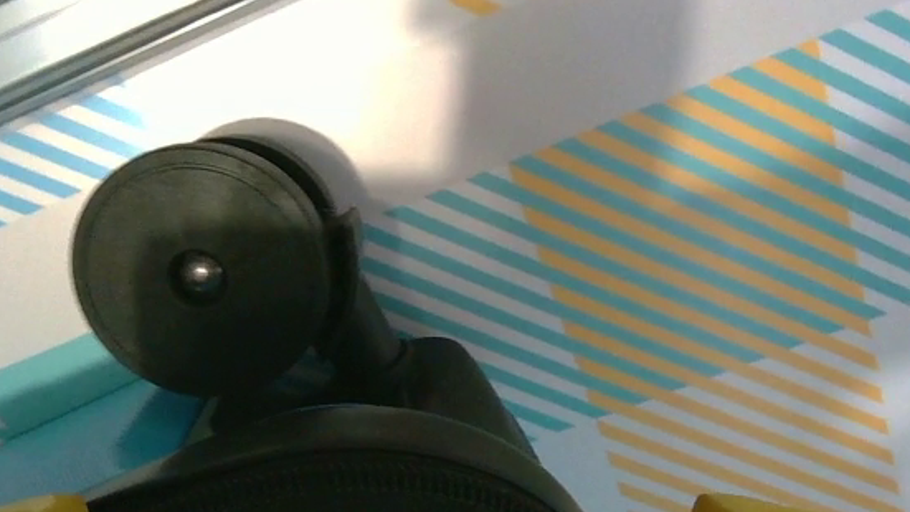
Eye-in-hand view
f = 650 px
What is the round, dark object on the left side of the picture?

It is a black caster-style wheel.

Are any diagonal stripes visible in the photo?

Yes, there are.

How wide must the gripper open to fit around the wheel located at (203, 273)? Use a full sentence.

The width of the wheel located at (203, 273) is 5.8 cm.

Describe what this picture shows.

A close-up of a black wheel attached to a dark, rounded object, with a white surface patterned in teal, orange and blue stripes behind it.

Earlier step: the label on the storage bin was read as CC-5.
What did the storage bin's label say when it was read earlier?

CC-5

